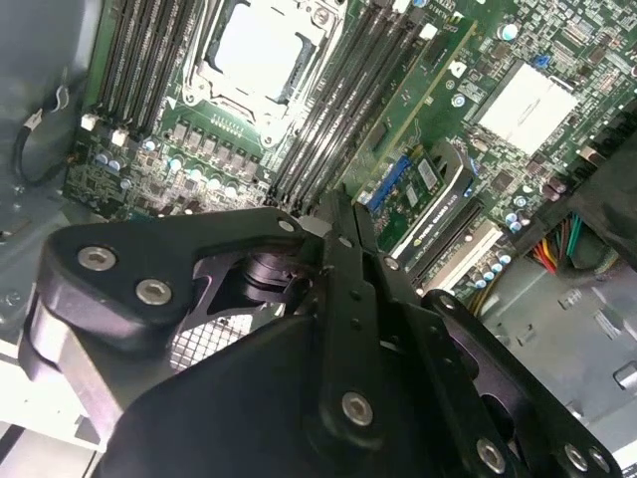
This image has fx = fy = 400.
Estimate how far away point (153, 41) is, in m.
0.23
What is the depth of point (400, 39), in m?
0.23
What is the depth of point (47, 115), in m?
0.23
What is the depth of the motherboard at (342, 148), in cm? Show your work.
Physical span ≈ 35.8 cm
Edge pixels: (74, 148), (603, 148)
Apparent span = 603 − 74 = 529 px
Distance from the camera = focal length × physical span ÷ apparent span = 400 × 35.8 ÷ 529 = 27.1 cm
